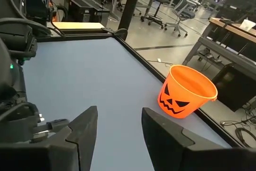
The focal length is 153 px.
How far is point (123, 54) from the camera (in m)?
0.695
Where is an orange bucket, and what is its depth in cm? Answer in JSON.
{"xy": [186, 92], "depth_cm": 41.3}
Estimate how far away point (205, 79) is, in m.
0.489
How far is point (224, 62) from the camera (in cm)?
247.6
